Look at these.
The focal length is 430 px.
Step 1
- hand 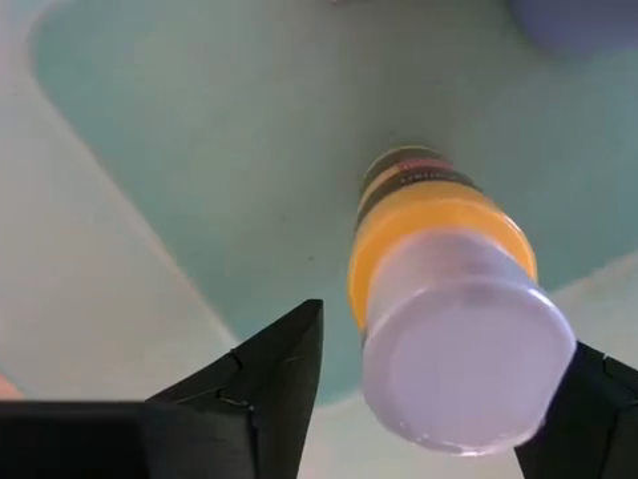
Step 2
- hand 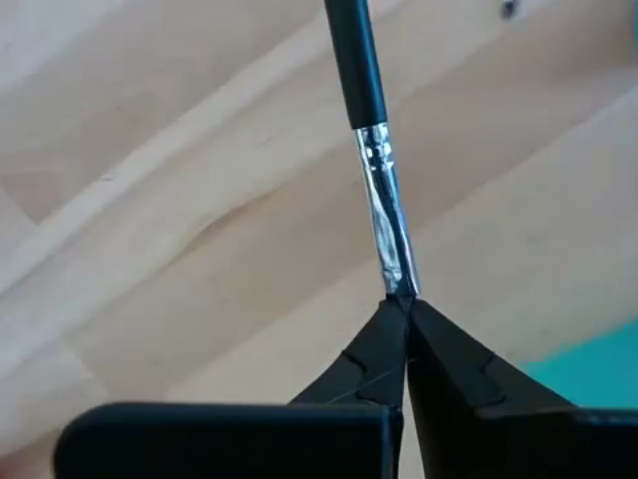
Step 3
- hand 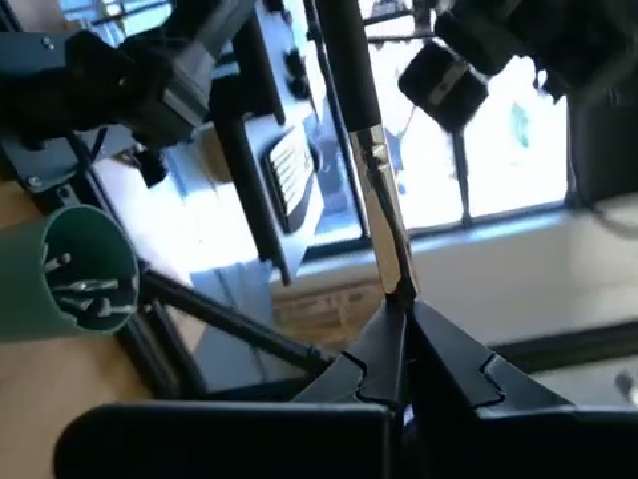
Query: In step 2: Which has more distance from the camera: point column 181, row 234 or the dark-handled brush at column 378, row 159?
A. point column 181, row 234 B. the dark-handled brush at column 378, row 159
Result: A.
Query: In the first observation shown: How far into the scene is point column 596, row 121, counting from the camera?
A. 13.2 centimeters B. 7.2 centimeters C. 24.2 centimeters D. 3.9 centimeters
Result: A.
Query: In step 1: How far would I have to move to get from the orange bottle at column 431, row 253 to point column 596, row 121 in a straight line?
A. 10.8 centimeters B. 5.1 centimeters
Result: A.
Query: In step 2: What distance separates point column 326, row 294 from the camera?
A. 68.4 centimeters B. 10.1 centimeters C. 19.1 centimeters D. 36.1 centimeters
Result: C.
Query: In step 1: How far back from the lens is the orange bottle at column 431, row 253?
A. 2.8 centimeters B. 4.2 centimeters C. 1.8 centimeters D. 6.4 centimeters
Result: D.
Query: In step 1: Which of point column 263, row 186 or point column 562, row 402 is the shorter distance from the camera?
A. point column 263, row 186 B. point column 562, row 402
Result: B.
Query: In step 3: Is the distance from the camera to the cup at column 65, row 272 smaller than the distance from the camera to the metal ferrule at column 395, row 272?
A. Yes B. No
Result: B.
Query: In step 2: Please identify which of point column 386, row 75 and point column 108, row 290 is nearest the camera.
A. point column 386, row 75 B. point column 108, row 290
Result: A.
